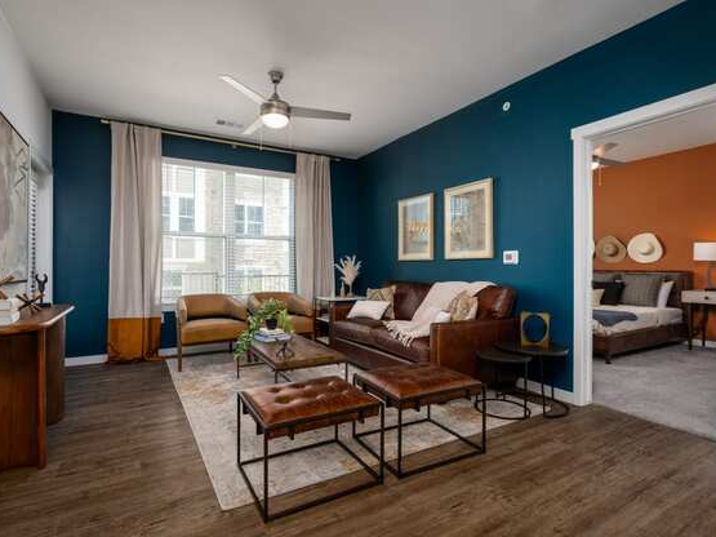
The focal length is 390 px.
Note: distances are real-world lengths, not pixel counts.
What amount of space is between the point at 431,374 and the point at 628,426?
1.52m

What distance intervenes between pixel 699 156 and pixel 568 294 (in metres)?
4.27

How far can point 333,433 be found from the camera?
258cm

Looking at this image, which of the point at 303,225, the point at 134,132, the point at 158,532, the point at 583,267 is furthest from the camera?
the point at 303,225

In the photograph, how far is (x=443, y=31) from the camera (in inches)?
115

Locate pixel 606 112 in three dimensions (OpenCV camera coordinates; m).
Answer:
(1.90, -1.19, 3.04)

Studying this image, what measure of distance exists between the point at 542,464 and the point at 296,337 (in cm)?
240

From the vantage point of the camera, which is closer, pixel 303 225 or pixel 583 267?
pixel 583 267

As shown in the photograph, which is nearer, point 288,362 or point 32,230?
point 288,362

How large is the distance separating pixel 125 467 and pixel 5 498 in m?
0.51

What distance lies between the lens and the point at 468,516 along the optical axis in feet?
5.74

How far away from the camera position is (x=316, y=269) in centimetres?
588

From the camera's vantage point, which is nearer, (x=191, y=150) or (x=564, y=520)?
(x=564, y=520)

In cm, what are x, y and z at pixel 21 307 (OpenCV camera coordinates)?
(-226, 26, 251)

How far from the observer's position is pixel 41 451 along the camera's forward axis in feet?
6.92

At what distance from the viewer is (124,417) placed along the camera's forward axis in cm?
284

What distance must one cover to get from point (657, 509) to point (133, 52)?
452 cm

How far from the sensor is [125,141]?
457 centimetres

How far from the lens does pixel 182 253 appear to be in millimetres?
5082

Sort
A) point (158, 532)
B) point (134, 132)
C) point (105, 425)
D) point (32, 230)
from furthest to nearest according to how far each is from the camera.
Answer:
point (134, 132)
point (32, 230)
point (105, 425)
point (158, 532)

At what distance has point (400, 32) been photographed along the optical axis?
2936 millimetres

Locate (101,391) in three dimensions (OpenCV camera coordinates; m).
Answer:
(-2.33, 1.12, 3.43)

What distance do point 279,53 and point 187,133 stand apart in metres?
2.42
